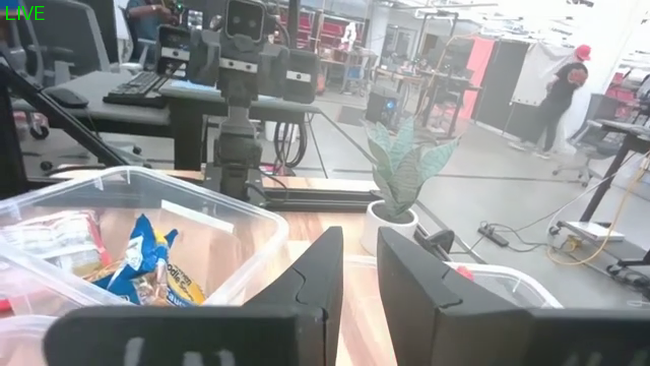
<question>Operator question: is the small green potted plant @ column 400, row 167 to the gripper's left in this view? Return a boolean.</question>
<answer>False</answer>
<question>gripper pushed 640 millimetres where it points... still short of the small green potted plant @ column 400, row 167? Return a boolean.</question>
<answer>False</answer>
